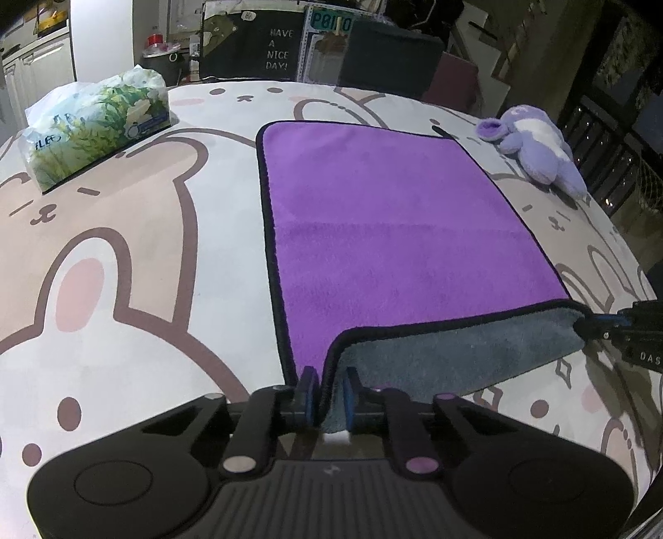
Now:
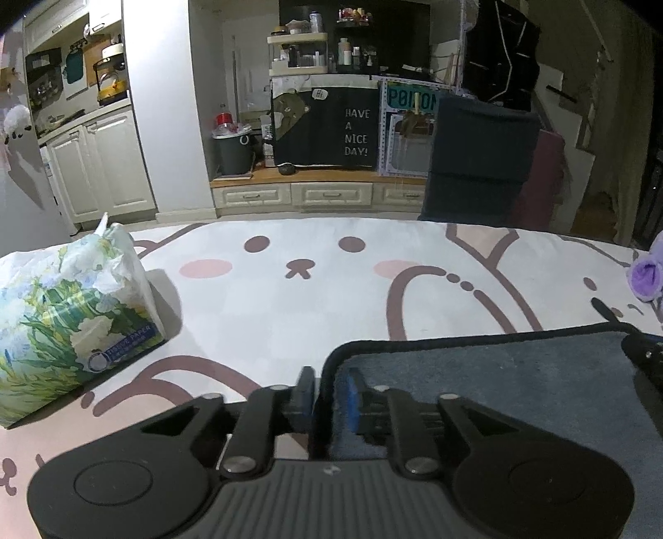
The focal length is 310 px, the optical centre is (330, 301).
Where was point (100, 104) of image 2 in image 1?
[38, 35]
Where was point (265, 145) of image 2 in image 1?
[192, 62]
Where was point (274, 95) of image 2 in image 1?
[206, 17]
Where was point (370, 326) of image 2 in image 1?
[284, 115]
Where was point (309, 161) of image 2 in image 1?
[232, 74]
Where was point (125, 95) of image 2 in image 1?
[65, 24]
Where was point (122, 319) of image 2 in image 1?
[155, 105]
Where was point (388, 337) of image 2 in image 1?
[294, 118]
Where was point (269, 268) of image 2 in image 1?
[227, 98]
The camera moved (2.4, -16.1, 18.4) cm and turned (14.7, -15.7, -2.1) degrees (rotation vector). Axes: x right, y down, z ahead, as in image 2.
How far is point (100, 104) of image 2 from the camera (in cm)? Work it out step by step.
In image 1: (38, 35)
Lens distortion: too large to triangulate
Depth ≈ 127.2 cm
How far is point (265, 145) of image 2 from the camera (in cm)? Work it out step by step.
In image 1: (192, 62)
Lens distortion: too large to triangulate
Depth ≈ 176.3 cm
